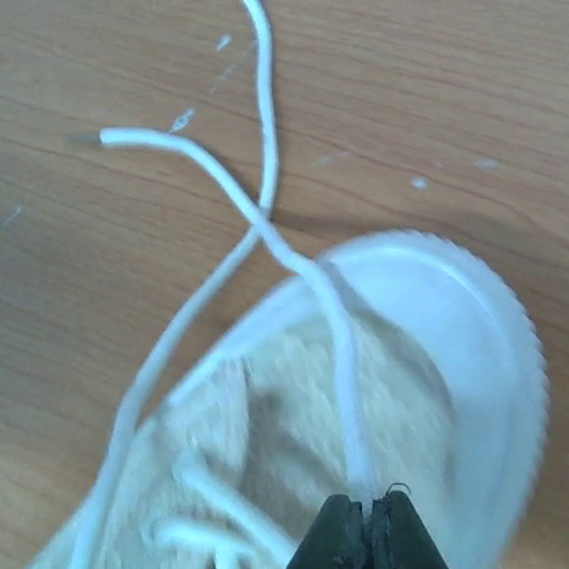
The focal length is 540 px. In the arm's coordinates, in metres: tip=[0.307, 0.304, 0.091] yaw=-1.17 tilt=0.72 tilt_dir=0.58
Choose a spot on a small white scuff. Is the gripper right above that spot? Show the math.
Small white scuff: pixel (182, 120)
Going straight down, the gripper lands at: (404, 502)
Offset right in the picture ≈ -0.088 m
Offset up in the picture ≈ 0.145 m
Picture right, in the arm's axes = (cos(yaw), sin(yaw)) = (cos(-1.17), sin(-1.17)) = (0.390, -0.921)
Picture up, in the arm's axes = (-sin(yaw), cos(yaw)) = (0.921, 0.390)
Move = offset right · picture right + offset up · picture up = -0.088 · (0.390, -0.921) + 0.145 · (0.921, 0.390) = (0.099, 0.138) m
Goal = tip + move = (0.307, 0.304) + (0.099, 0.138) = (0.406, 0.442) m
Distance to move = √(0.099² + 0.138²) = 0.170 m
Lined up (within 0.02 m)? 0.170 ≥ 0.02, so no
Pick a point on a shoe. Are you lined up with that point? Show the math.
Shoe: pixel (235, 463)
Going straight down, the gripper lands at: (404, 502)
Offset right in the picture ≈ -0.036 m
Offset up in the picture ≈ 0.011 m
Picture right, in the arm's axes = (cos(yaw), sin(yaw)) = (cos(-1.17), sin(-1.17)) = (0.390, -0.921)
Picture up, in the arm's axes = (-sin(yaw), cos(yaw)) = (0.921, 0.390)
Move = offset right · picture right + offset up · picture up = -0.036 · (0.390, -0.921) + 0.011 · (0.921, 0.390) = (-0.004, 0.037) m
Goal = tip + move = (0.307, 0.304) + (-0.004, 0.037) = (0.303, 0.341) m
Distance to move = √((-0.004)² + 0.037²) = 0.037 m
Lined up (within 0.02 m)? 0.037 ≥ 0.02, so no
